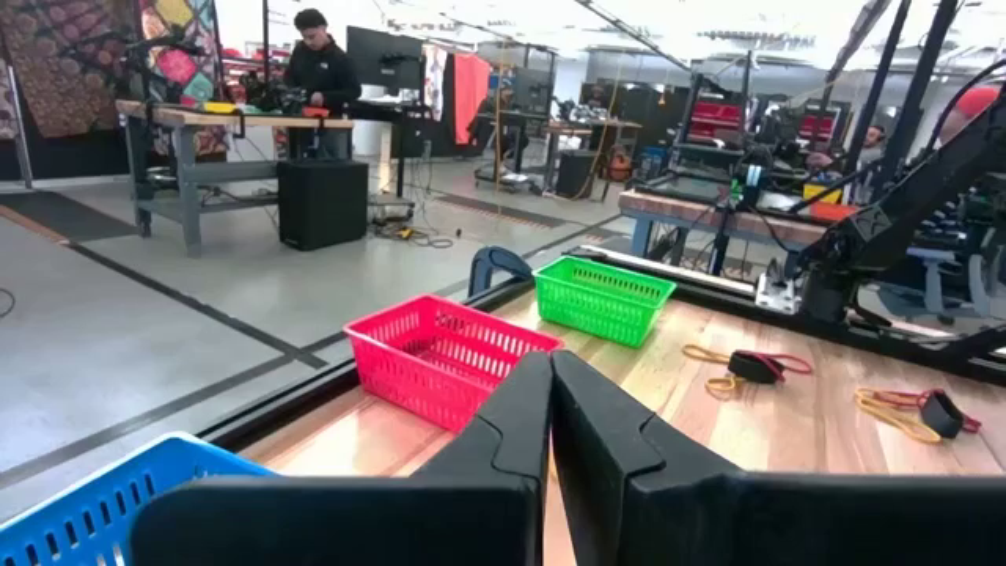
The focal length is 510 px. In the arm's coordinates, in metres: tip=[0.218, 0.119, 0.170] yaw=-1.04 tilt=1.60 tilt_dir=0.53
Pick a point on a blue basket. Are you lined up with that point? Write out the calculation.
Blue basket: at (71, 532)
Where the gripper would land if lowered straight down: below the image
Error right in the image: about -0.193 m
Error up in the image: about 0.081 m
Image right, in the arm's axes = (cos(yaw), sin(yaw)) = (cos(-1.04), sin(-1.04)) = (0.506, -0.862)
Image up, in the arm's axes = (-sin(yaw), cos(yaw)) = (0.862, 0.506)
Move = error right * image right + error up * image up = -0.193 * (0.506, -0.862) + 0.081 * (0.862, 0.506) = (-0.028, 0.207) m
Target = tip + move = (0.218, 0.119) + (-0.028, 0.207) = (0.190, 0.326) m
Length of the move = sqrt((-0.028)^2 + 0.207^2) = 0.209 m
Lined up (within 0.02 m)? 0.209 >= 0.02, so no
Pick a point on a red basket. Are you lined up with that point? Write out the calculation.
Red basket: at (437, 351)
Where the gripper would land if lowered straight down: below the image
Error right in the image: about -0.061 m
Error up in the image: about 0.346 m
Image right, in the arm's axes = (cos(yaw), sin(yaw)) = (cos(-1.04), sin(-1.04)) = (0.506, -0.862)
Image up, in the arm's axes = (-sin(yaw), cos(yaw)) = (0.862, 0.506)
Move = error right * image right + error up * image up = -0.061 * (0.506, -0.862) + 0.346 * (0.862, 0.506) = (0.267, 0.228) m
Target = tip + move = (0.218, 0.119) + (0.267, 0.228) = (0.485, 0.347) m
Length of the move = sqrt(0.267^2 + 0.228^2) = 0.351 m
Lined up (within 0.02 m)? 0.351 >= 0.02, so no
